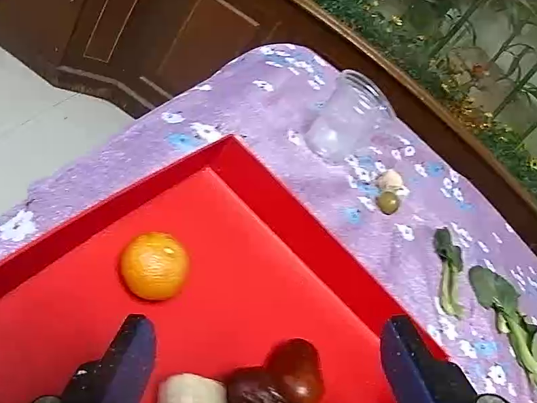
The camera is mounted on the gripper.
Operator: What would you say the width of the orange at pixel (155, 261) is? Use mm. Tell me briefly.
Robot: Roughly 33 millimeters.
